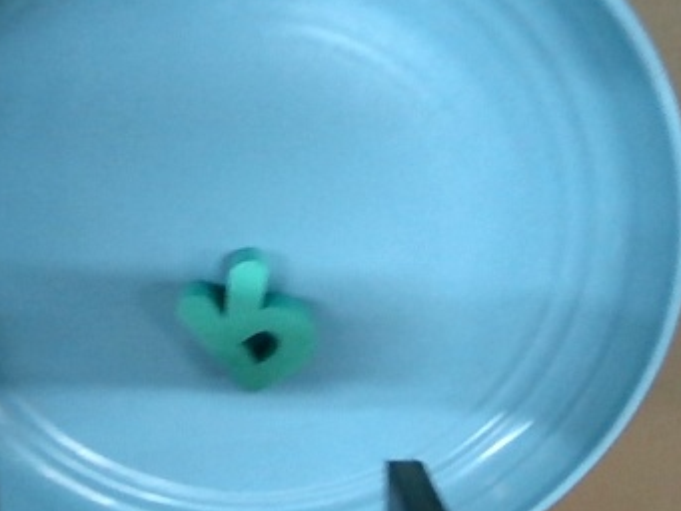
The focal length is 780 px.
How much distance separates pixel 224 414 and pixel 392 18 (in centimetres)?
11.3

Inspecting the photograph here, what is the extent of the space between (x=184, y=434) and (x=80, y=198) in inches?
2.89

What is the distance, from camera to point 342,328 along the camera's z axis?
20.7cm

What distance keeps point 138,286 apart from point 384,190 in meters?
0.066

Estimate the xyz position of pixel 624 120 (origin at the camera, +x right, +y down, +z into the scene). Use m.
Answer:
(0.063, -0.030, 0.180)

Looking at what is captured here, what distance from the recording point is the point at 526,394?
215 millimetres

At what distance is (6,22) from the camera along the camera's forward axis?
159 millimetres

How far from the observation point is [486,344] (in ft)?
0.693

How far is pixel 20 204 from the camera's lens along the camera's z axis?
0.179m

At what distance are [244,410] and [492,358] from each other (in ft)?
0.222

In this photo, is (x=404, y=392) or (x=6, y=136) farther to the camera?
(x=404, y=392)

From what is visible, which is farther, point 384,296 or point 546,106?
point 384,296

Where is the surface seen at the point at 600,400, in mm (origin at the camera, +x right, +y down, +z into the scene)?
(65, 36, 207)

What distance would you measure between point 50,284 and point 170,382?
0.137 ft

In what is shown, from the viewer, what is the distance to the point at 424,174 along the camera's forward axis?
19.2cm

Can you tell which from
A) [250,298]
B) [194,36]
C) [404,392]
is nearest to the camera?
[194,36]

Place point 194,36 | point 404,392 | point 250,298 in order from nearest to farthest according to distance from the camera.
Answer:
1. point 194,36
2. point 250,298
3. point 404,392

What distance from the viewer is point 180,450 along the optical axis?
215mm

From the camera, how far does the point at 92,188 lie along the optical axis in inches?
7.13

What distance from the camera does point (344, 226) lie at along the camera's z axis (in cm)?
19.5

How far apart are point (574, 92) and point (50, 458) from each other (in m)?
0.163

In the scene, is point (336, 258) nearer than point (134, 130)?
No

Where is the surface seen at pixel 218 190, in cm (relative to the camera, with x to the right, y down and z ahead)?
(-3.0, -1.6, 18.6)
